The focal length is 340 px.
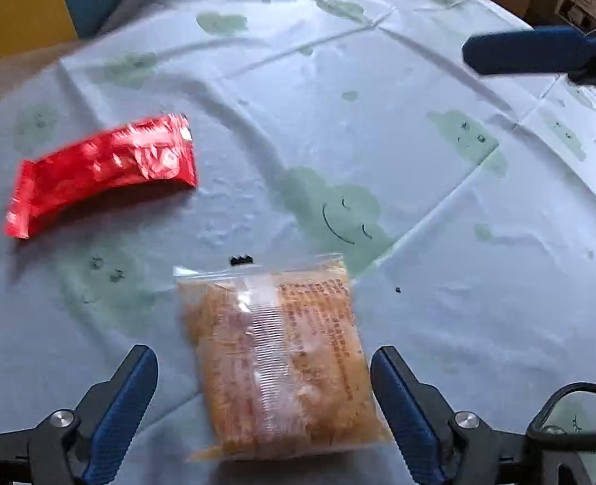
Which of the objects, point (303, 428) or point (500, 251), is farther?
point (500, 251)

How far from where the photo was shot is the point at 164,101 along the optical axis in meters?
0.213

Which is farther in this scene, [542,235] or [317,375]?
[542,235]

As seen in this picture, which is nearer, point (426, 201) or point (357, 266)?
point (357, 266)

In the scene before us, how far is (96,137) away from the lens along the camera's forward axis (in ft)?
0.578

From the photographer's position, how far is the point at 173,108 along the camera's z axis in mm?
209

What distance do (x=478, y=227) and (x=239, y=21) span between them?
271 millimetres

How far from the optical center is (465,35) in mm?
300

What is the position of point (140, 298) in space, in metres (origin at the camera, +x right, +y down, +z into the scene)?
(-0.072, 0.026, 0.145)

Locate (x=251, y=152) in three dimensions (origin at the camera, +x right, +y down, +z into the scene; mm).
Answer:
(-26, -52, 192)

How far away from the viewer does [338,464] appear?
0.373ft

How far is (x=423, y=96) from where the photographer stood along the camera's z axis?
232 mm

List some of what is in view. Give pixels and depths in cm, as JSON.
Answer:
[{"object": "red foil packet", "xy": [103, 171], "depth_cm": 16.4}, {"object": "pale cloud-print tablecloth", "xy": [382, 117], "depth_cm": 21.5}]

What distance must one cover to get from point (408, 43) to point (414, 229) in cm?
21.0

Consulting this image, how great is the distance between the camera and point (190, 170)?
0.590 ft

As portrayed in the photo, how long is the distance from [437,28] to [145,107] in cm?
30.5

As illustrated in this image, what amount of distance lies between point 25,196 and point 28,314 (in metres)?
0.072

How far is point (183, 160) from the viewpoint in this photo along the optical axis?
18.0 cm
